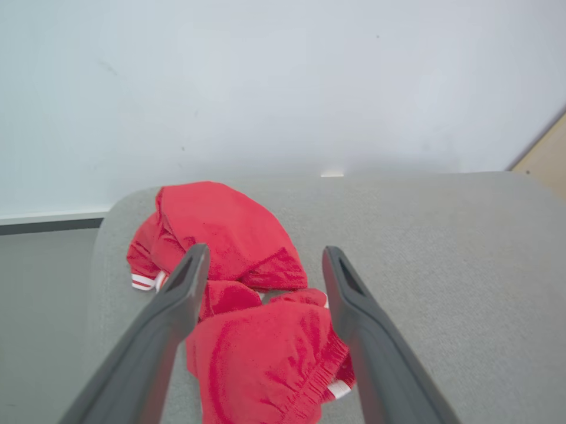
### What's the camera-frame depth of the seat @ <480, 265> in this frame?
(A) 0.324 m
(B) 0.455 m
B

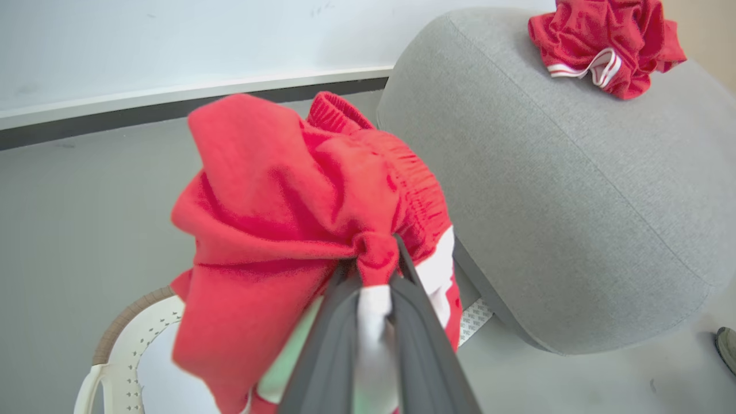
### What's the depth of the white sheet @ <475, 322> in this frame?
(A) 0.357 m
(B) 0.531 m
B

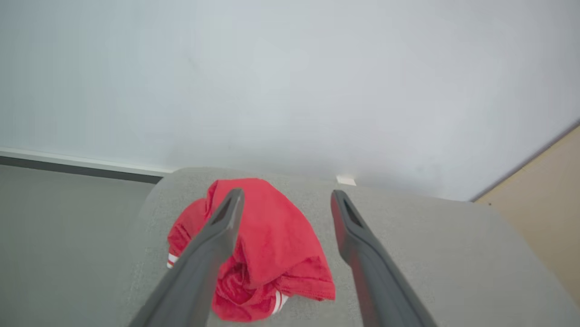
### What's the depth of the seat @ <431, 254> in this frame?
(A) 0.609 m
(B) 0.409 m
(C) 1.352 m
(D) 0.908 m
B

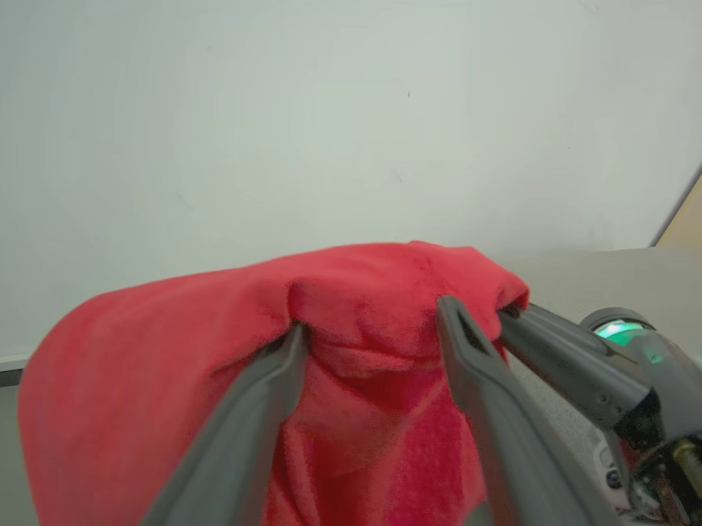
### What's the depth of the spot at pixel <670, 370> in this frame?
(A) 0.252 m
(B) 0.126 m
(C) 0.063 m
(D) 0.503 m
B

